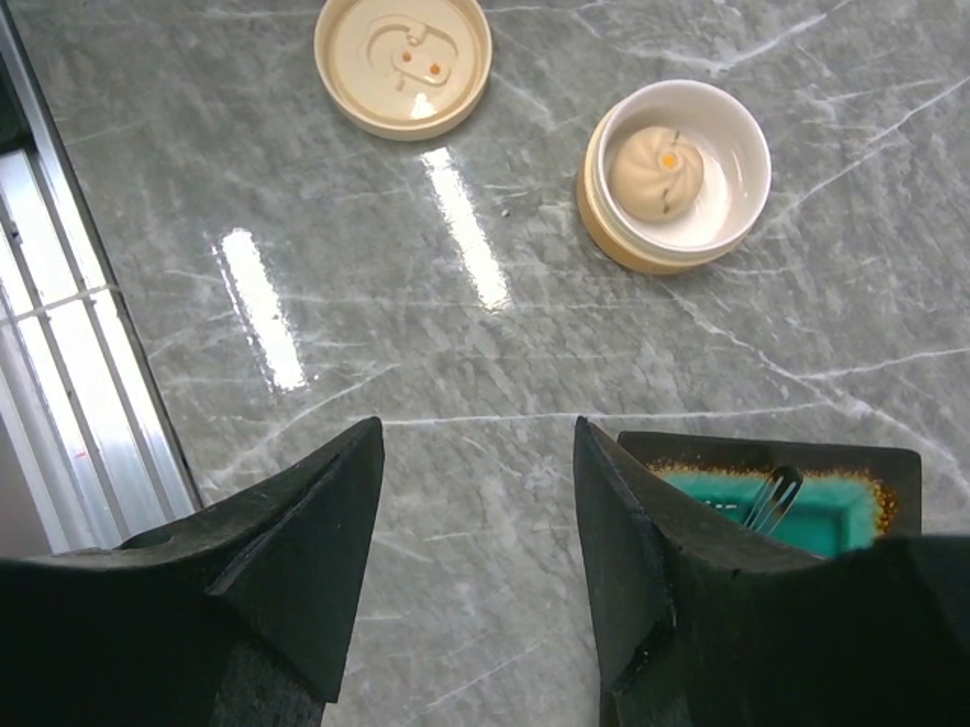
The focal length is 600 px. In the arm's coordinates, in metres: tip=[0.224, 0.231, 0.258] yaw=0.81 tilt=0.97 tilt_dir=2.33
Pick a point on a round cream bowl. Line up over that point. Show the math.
Round cream bowl: pixel (605, 226)
Going straight down, the gripper lands at: (466, 423)
Offset right in the picture ≈ 0.085 m
Offset up in the picture ≈ 0.122 m
Picture right, in the arm's axes = (cos(yaw), sin(yaw)) = (cos(0.81), sin(0.81)) = (0.689, 0.724)
Picture up, in the arm's axes = (-sin(yaw), cos(yaw)) = (-0.724, 0.689)
Move = offset right × picture right + offset up × picture up = 0.085 × (0.689, 0.724) + 0.122 × (-0.724, 0.689) = (-0.030, 0.146) m
New position = tip + move = (0.224, 0.231) + (-0.030, 0.146) = (0.194, 0.377) m
Length of the move = √((-0.030)² + 0.146²) = 0.149 m
Already lined up (within 0.02 m)? 0.149 ≥ 0.02, so no
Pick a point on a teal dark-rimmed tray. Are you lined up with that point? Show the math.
Teal dark-rimmed tray: pixel (851, 455)
Going straight down, the gripper lands at: (466, 423)
Offset right in the picture ≈ 0.255 m
Offset up in the picture ≈ -0.021 m
Picture right, in the arm's axes = (cos(yaw), sin(yaw)) = (cos(0.81), sin(0.81)) = (0.689, 0.724)
Picture up, in the arm's axes = (-sin(yaw), cos(yaw)) = (-0.724, 0.689)
Move = offset right × picture right + offset up × picture up = 0.255 × (0.689, 0.724) + (-0.021) × (-0.724, 0.689) = (0.191, 0.170) m
New position = tip + move = (0.224, 0.231) + (0.191, 0.170) = (0.415, 0.401) m
Length of the move = √(0.191² + 0.170²) = 0.256 m
Lined up (within 0.02 m)? 0.256 ≥ 0.02, so no
